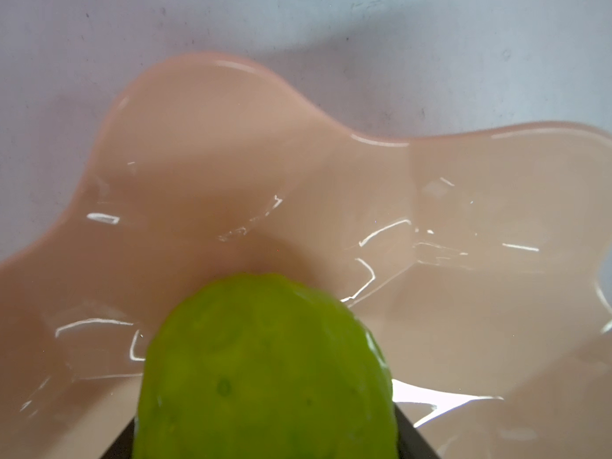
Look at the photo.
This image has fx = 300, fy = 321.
Q1. Give me the depth of point x=390, y=397. In m, please. Reply in plain English.
A1. The camera sees point x=390, y=397 at a depth of 0.077 m.

Q2. Along the optical axis, what's the offset from point x=61, y=154 to point x=586, y=33 (m)? Reply in plain English.
A2. How much farther point x=586, y=33 is than point x=61, y=154 from the camera: 0.059 m.

Q3. How far is point x=414, y=15 from me, looking through this camera (m)? Reply in plain English.
A3. Along the camera's viewing axis, point x=414, y=15 is 0.137 m out.

Q4. Identify the one closer to the camera: point x=141, y=429 or point x=26, y=191. Reply in plain English.
A4. Point x=141, y=429 and point x=26, y=191 differ in depth, and the closer of them is point x=141, y=429.

Q5. Need depth of point x=401, y=423 from the camera. In m, please. Reply in plain English.
A5. The picture puts point x=401, y=423 at a depth of 0.079 m.

Q6. Estimate how far point x=390, y=397 lies from point x=141, y=429 in the physical scene. In m, please. Reply in plain English.
A6. Measured in 3D, the distance from point x=141, y=429 to point x=390, y=397 is 0.061 m.

Q7. Now find how far point x=401, y=423 is from point x=414, y=15. In m, please. Reply in plain English.
A7. The real-world distance between point x=414, y=15 and point x=401, y=423 is approximately 0.146 m.

